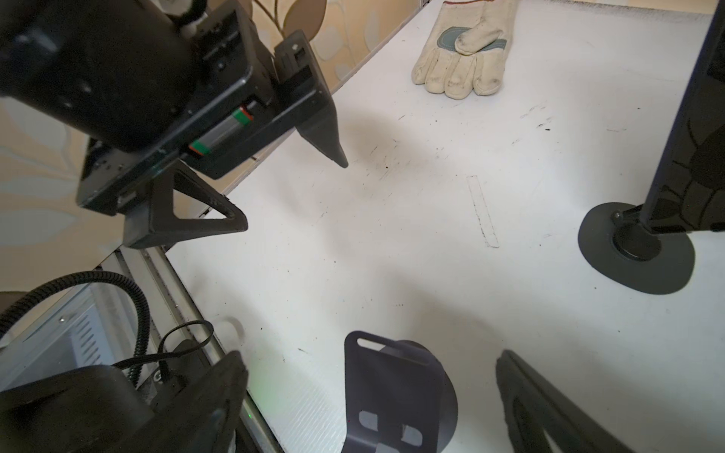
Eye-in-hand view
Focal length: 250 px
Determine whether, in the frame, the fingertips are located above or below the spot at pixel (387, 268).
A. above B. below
B. below

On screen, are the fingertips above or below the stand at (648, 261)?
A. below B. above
A. below

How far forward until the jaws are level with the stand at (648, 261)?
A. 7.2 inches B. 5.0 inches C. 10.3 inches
B. 5.0 inches

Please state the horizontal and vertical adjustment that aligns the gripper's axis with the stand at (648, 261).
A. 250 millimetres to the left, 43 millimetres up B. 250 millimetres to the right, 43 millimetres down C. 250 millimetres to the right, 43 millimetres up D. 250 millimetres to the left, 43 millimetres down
B. 250 millimetres to the right, 43 millimetres down

